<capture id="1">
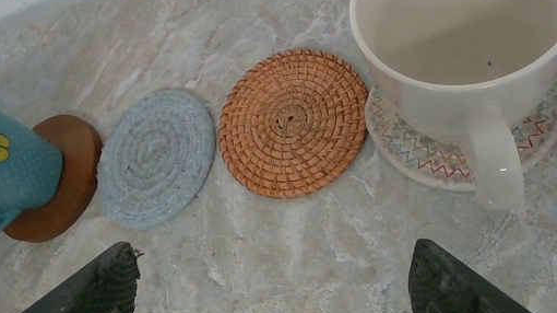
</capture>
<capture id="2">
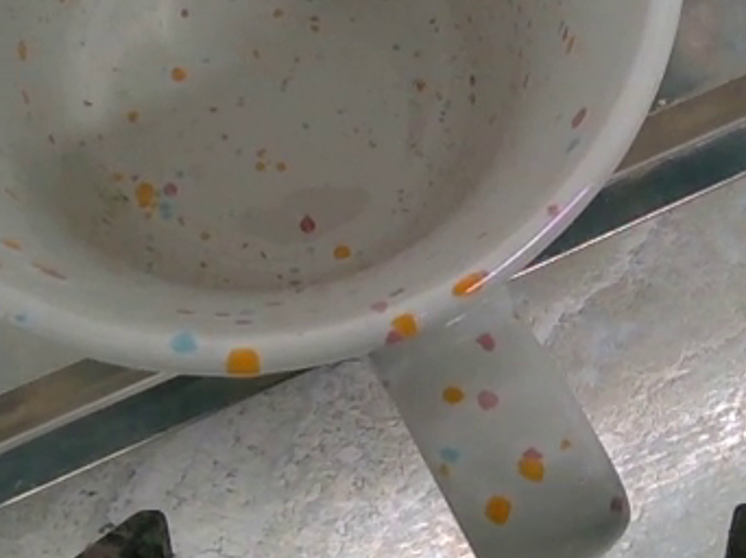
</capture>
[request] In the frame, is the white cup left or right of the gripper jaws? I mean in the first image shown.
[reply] right
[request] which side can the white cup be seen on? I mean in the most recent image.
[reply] left
